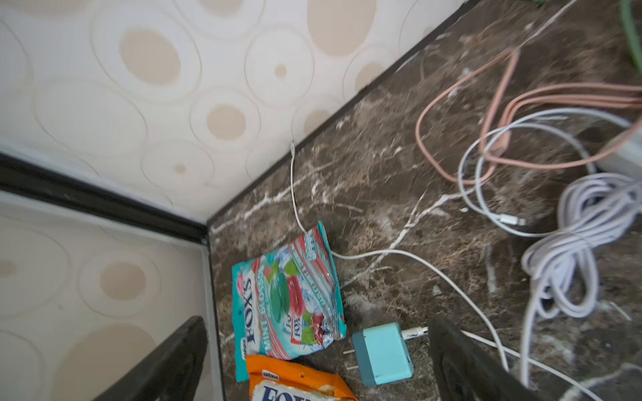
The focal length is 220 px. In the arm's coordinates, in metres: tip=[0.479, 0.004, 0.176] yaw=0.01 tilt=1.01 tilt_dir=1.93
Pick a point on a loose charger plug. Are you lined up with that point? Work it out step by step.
Loose charger plug: pixel (382, 353)
Going straight down, the gripper lands at: (391, 323)
Gap right in the image ≈ -0.010 m
Gap up in the image ≈ -0.022 m
Image right, in the arm's axes = (cos(yaw), sin(yaw)) = (cos(0.01), sin(0.01)) = (1.000, 0.010)
Image up, in the arm's axes = (-sin(yaw), cos(yaw)) = (-0.010, 1.000)
Move = gap right × image right + gap up × image up = -0.010 × (1.000, 0.010) + (-0.022) × (-0.010, 1.000) = (-0.010, -0.022) m
Target = tip + move = (0.479, 0.004) + (-0.010, -0.022) = (0.469, -0.018) m
Length of the move = √((-0.010)² + (-0.022)²) = 0.024 m
Lined up (within 0.02 m)? 0.024 ≥ 0.02, so no
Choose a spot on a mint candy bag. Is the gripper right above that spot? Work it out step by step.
Mint candy bag: pixel (288, 295)
Going straight down, the gripper lands at: (391, 323)
Gap right in the image ≈ -0.113 m
Gap up in the image ≈ 0.028 m
Image right, in the arm's axes = (cos(yaw), sin(yaw)) = (cos(0.01), sin(0.01)) = (1.000, 0.010)
Image up, in the arm's axes = (-sin(yaw), cos(yaw)) = (-0.010, 1.000)
Move = gap right × image right + gap up × image up = -0.113 × (1.000, 0.010) + 0.028 × (-0.010, 1.000) = (-0.113, 0.027) m
Target = tip + move = (0.479, 0.004) + (-0.113, 0.027) = (0.366, 0.031) m
Length of the move = √((-0.113)² + 0.027²) = 0.116 m
Lined up (within 0.02 m)? 0.116 ≥ 0.02, so no
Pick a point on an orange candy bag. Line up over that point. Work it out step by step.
Orange candy bag: pixel (295, 385)
Going straight down, the gripper lands at: (391, 323)
Gap right in the image ≈ -0.107 m
Gap up in the image ≈ -0.054 m
Image right, in the arm's axes = (cos(yaw), sin(yaw)) = (cos(0.01), sin(0.01)) = (1.000, 0.010)
Image up, in the arm's axes = (-sin(yaw), cos(yaw)) = (-0.010, 1.000)
Move = gap right × image right + gap up × image up = -0.107 × (1.000, 0.010) + (-0.054) × (-0.010, 1.000) = (-0.106, -0.055) m
Target = tip + move = (0.479, 0.004) + (-0.106, -0.055) = (0.373, -0.051) m
Length of the move = √((-0.106)² + (-0.055)²) = 0.119 m
Lined up before the move (within 0.02 m)? 0.119 ≥ 0.02, so no
